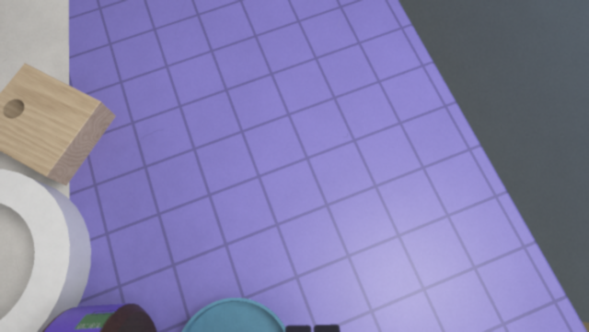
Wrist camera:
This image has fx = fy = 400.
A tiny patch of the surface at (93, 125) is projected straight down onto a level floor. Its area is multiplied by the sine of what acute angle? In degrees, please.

0°

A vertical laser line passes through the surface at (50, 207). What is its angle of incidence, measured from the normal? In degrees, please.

0°

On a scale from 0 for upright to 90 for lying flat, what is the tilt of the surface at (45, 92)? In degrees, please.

90°

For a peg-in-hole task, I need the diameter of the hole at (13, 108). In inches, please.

0.5 in

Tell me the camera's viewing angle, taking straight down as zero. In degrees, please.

18°

